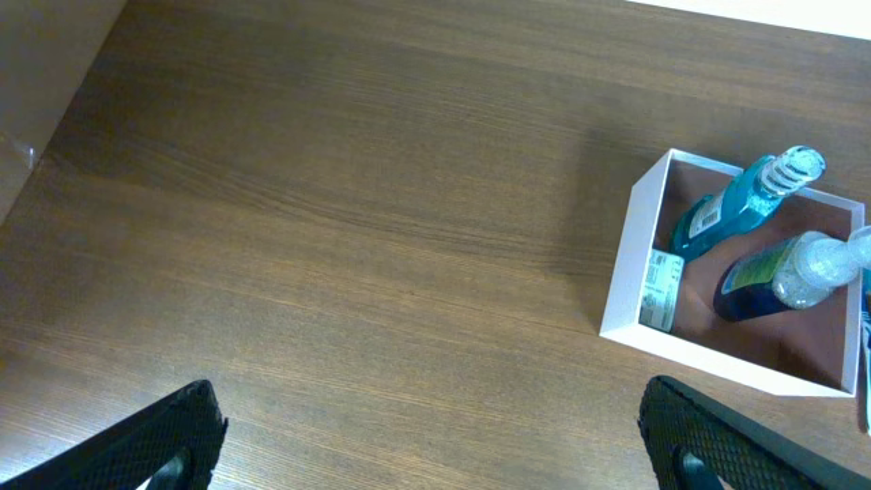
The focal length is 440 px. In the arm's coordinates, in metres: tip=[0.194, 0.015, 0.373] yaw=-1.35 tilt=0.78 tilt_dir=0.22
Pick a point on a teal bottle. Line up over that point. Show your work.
Teal bottle: at (727, 215)
Spot straight below the gripper: (435, 396)
Offset right in the picture ≈ 0.271 m
Offset up in the picture ≈ 0.162 m
Picture right, in the arm's axes = (cos(yaw), sin(yaw)) = (cos(-1.35), sin(-1.35)) = (0.219, -0.976)
Picture up, in the arm's axes = (-sin(yaw), cos(yaw)) = (0.976, 0.219)
Move = offset right * picture right + offset up * picture up = 0.271 * (0.219, -0.976) + 0.162 * (0.976, 0.219) = (0.217, -0.229) m
Target = tip + move = (0.194, 0.015) + (0.217, -0.229) = (0.411, -0.214) m
Distance to move = sqrt(0.217^2 + (-0.229)^2) = 0.315 m
Lined up before moving (within 0.02 m)? 0.315 >= 0.02, so no
